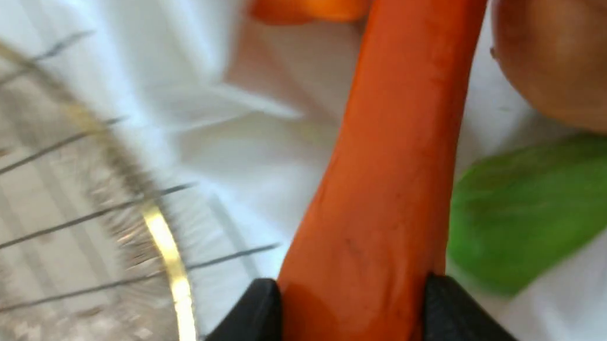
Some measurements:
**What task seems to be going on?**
The gripper seems to be picking up or putting down one of several objects by a wire basket.

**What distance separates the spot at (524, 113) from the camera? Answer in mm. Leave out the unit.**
172

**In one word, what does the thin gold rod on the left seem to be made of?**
Metal

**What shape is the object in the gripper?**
It is long and narrow, widening toward the end near the gripper.

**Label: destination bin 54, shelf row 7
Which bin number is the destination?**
The destination is bin 54.

